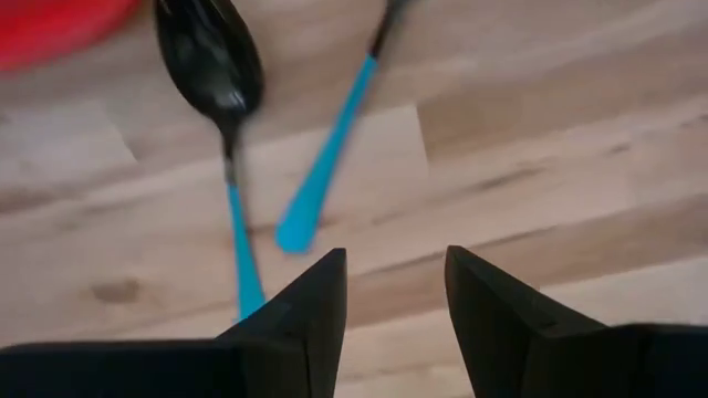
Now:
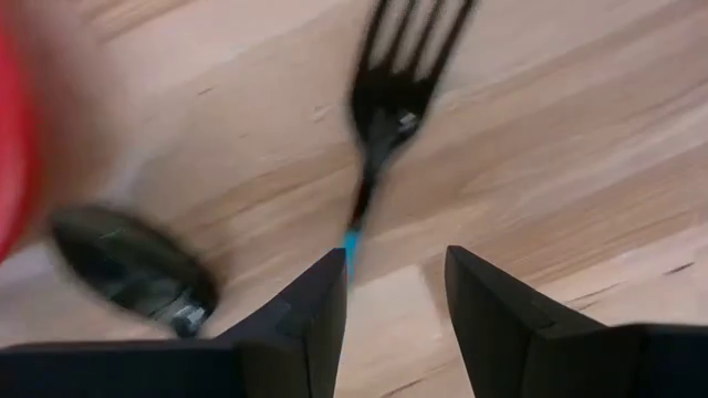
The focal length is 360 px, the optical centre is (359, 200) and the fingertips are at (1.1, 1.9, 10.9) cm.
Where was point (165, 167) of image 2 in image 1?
out of view
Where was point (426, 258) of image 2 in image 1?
[423, 99]
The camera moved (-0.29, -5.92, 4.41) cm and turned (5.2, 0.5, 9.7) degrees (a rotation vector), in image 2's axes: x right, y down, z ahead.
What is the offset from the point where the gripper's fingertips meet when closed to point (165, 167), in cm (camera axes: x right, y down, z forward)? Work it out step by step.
Match in image 1: out of view, so can't triangulate
Depth ≈ 11.5 cm
Right of the camera = (x - centre x) · depth / focal length = (165 - 359) · 11.5 / 360 = -6.2 cm
Down from the camera = (y - centre y) · depth / focal length = (167 - 200) · 11.5 / 360 = -1.1 cm
From the fingertips = (right, down, depth) - fingertips = (-6.2, -1.1, 11.5) - (1.1, 1.9, 10.9) = (-7.3, -3.0, 0.6) cm
Would closing now pinch that exact spot? no
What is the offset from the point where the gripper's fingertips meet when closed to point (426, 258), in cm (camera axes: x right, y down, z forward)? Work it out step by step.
Match in image 1: (423, 99)
Lens distortion: small
With the camera's turn undone = (423, 99) rotated by (-5.2, -0.5, -9.7) degrees = (404, 125)
Shift in y = 125 - 258 = -133 px
Pixels from centre = 125 - 200 = -75 px
Depth = (focal length · move down - pixels from centre · move ahead) / shift = (360 · (-5.92) - (-75) · 4.41) / (-133) = (-2131.2 - (-330.75)) / (-133) = -1800.45 / (-133) = 13.5 cm
Right of the camera = (x - centre x) · depth / focal length = (426 - 359) · 13.5 / 360 = 2.5 cm
Down from the camera = (y - centre y) · depth / focal length = (258 - 200) · 13.5 / 360 = 2.2 cm
From the fingertips = (right, down, depth) - fingertips = (2.5, 2.2, 13.5) - (1.1, 1.9, 10.9) = (1.4, 0.3, 2.6) cm
Would closing now pinch that exact spot? no
